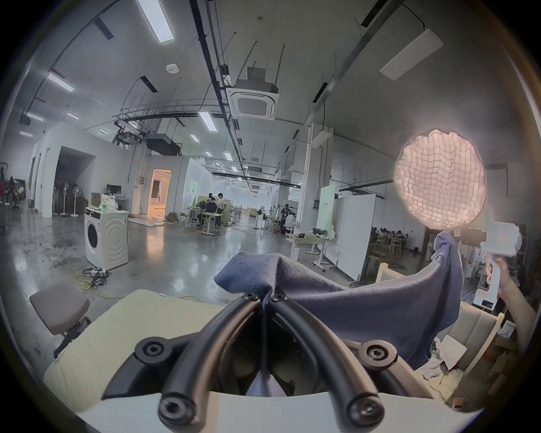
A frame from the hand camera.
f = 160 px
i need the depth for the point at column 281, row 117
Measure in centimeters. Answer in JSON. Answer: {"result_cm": 577.6}
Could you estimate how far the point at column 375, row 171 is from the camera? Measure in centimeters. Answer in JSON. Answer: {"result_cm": 686.3}
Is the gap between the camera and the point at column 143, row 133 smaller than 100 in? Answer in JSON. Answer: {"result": false}
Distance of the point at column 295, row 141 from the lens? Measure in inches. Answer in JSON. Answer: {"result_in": 264.3}
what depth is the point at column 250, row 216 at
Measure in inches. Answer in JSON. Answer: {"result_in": 285.5}
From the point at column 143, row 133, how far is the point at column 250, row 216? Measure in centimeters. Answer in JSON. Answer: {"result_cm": 611.6}
